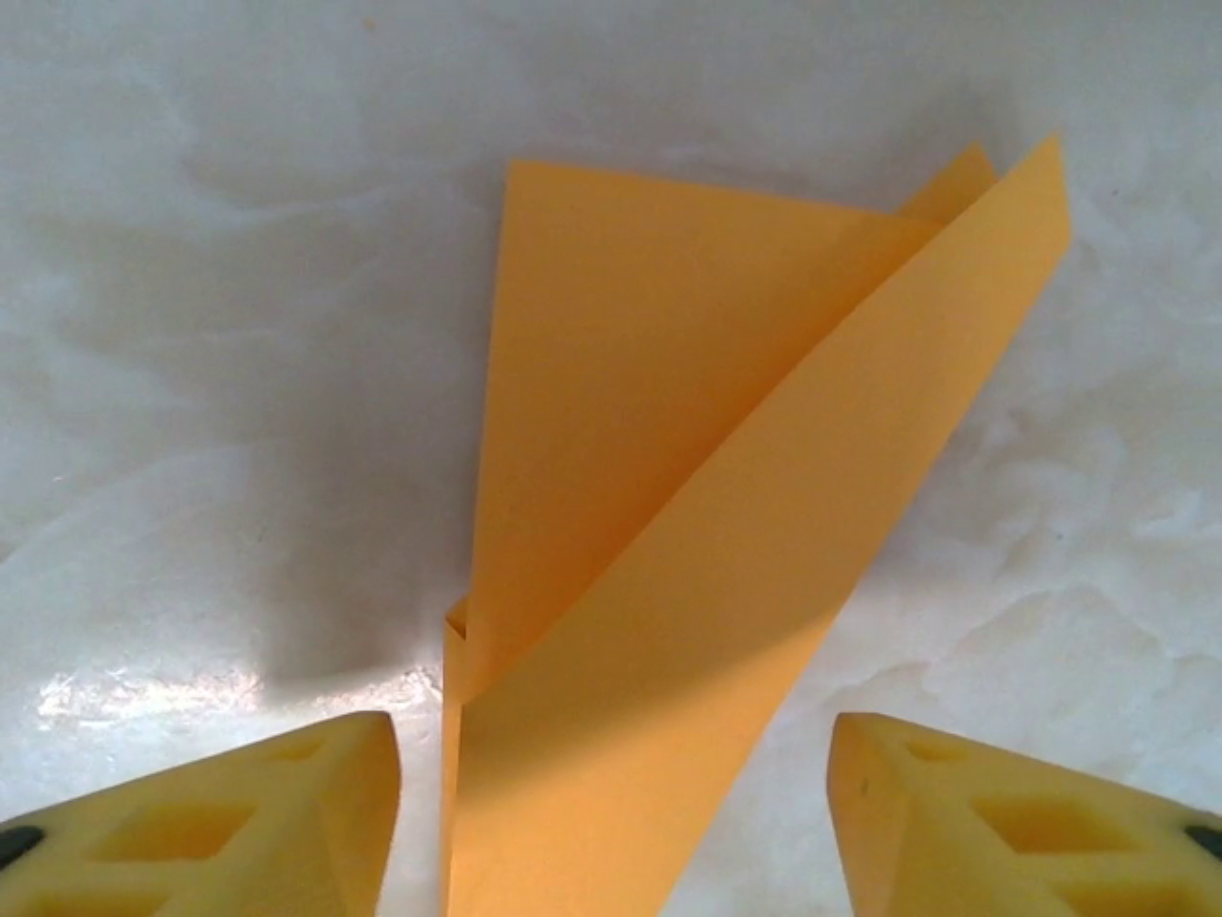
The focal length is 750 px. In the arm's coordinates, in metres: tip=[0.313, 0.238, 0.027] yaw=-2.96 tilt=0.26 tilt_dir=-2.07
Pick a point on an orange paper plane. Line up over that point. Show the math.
Orange paper plane: at (669, 554)
Spot straight below the gripper: (616, 750)
Error right in the image ~ 0.006 m
Error up in the image ~ 0.025 m
Image right, in the arm's axes = (cos(yaw), sin(yaw)) = (cos(-2.96), sin(-2.96)) = (-0.984, -0.181)
Image up, in the arm's axes = (-sin(yaw), cos(yaw)) = (0.181, -0.984)
Move = error right * image right + error up * image up = 0.006 * (-0.984, -0.181) + 0.025 * (0.181, -0.984) = (-0.001, -0.026) m
New position = tip + move = (0.313, 0.238) + (-0.001, -0.026) = (0.312, 0.212) m
Distance to move = sqrt((-0.001)**2 + (-0.026)**2) = 0.026 m
Lined up before the move (within 0.02 m)? 0.026 >= 0.02, so no
